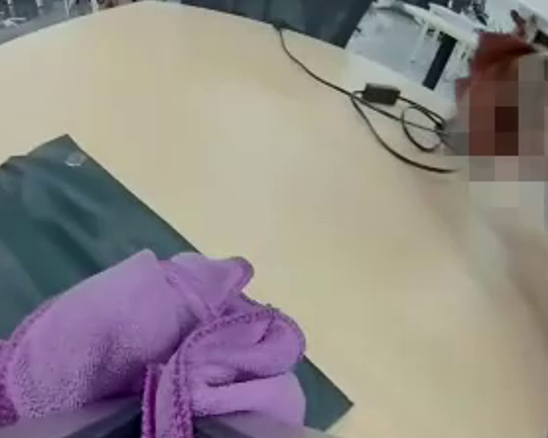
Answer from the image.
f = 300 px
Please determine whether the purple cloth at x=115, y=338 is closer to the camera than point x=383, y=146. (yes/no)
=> yes
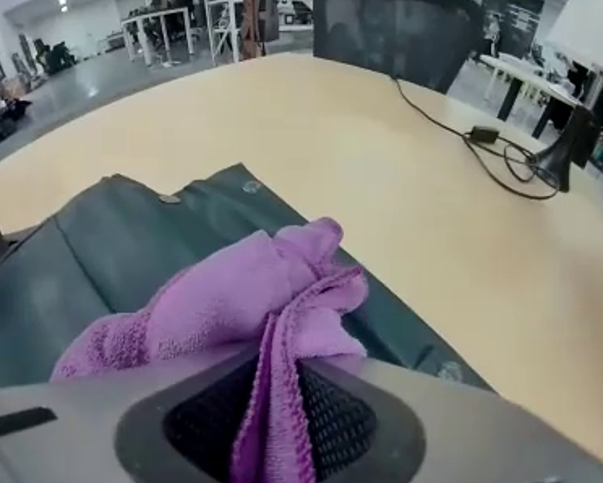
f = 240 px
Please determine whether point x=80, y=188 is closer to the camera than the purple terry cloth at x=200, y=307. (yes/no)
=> no
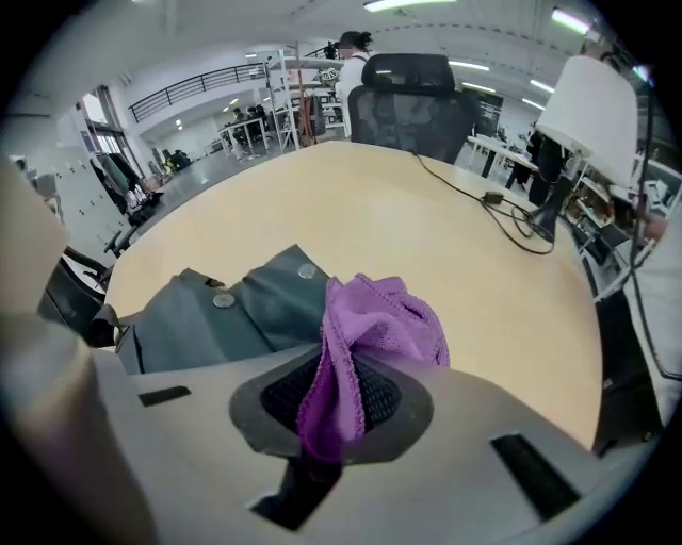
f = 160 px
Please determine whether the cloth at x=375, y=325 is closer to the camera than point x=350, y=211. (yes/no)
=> yes
